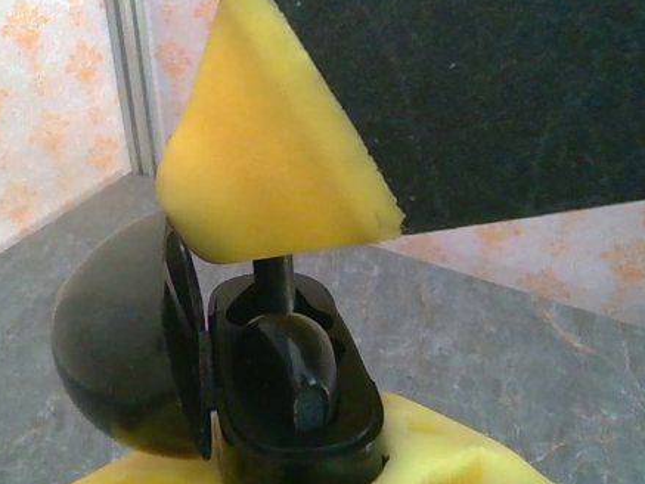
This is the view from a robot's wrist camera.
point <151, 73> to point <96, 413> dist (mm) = 751
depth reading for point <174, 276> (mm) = 73
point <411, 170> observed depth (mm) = 61
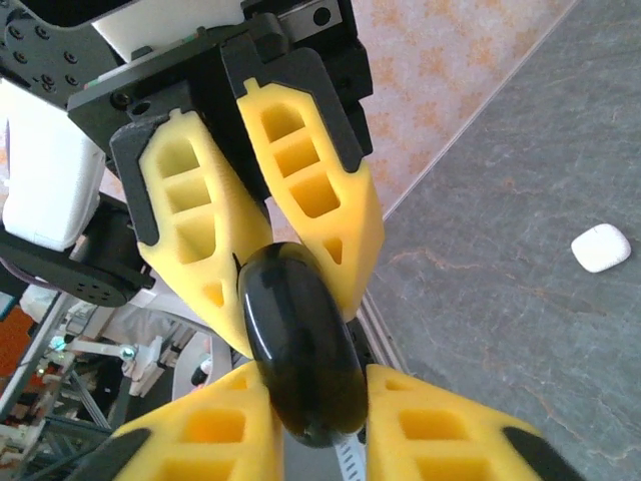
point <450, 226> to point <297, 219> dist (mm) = 534
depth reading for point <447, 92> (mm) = 737
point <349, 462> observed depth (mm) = 521
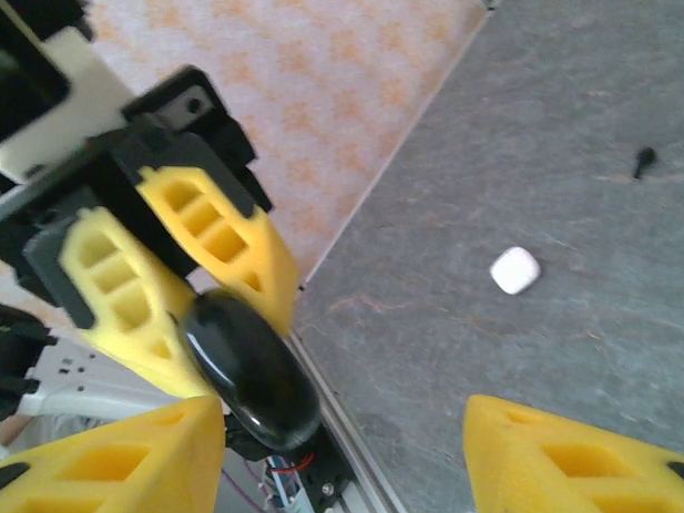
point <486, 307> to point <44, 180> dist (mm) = 430
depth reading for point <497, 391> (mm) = 424
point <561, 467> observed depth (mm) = 72
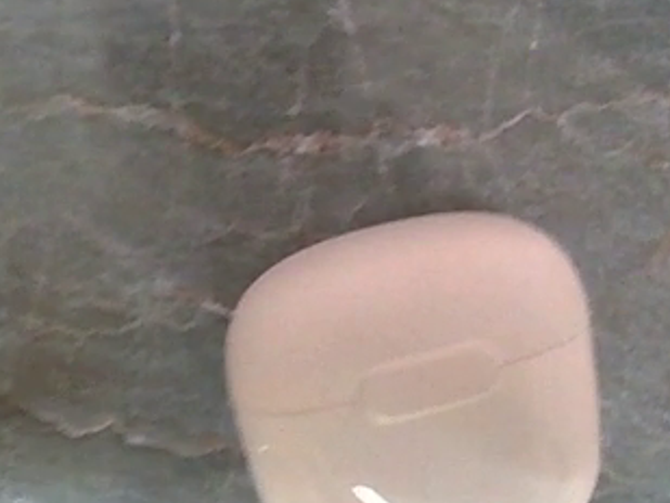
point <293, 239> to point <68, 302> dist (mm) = 31
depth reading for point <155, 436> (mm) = 118
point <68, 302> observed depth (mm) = 112
